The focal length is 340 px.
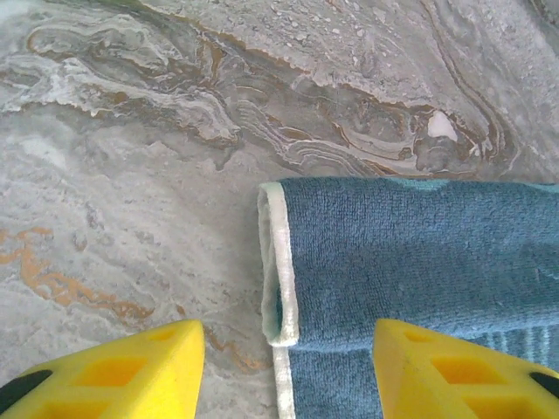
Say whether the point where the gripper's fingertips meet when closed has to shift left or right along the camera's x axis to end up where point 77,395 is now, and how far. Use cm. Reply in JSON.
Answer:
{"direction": "left", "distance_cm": 3.7}

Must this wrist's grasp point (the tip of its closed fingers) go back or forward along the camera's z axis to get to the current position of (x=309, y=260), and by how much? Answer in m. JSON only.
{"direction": "forward", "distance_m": 0.048}

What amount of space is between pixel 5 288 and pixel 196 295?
0.067m

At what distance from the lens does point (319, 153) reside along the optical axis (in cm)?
17.2

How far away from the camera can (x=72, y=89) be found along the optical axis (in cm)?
14.0

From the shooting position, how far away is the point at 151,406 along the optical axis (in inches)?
2.39

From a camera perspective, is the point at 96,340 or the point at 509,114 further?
the point at 509,114

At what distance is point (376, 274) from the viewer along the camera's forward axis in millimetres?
149

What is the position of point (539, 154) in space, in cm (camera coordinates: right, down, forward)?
(17.0, -3.7, 22.6)

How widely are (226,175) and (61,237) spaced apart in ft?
0.228

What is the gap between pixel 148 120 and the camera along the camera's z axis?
148mm

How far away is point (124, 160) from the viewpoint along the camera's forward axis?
14.2cm

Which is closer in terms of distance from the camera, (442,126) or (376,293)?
(376,293)

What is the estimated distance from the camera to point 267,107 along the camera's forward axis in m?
0.167

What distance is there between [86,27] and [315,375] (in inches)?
7.08

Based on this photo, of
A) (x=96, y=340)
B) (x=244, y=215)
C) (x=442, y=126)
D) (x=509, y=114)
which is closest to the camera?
(x=96, y=340)

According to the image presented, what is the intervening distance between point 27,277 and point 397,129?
18.4 cm

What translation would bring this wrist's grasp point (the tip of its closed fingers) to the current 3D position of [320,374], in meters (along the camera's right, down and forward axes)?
(0.014, 0.036, 0.055)

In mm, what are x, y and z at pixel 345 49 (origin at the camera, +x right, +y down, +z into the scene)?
(34, -89, 189)

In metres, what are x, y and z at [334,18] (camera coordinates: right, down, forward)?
(0.029, -0.107, 0.190)

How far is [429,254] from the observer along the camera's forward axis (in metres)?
0.160

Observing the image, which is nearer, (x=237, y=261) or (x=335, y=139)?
(x=237, y=261)

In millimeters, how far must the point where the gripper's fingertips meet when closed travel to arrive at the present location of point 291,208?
58

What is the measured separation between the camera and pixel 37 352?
4.75 inches

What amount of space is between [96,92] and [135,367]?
119 mm

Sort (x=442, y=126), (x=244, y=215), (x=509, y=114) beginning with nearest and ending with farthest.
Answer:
1. (x=244, y=215)
2. (x=442, y=126)
3. (x=509, y=114)

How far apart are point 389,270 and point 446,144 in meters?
0.095
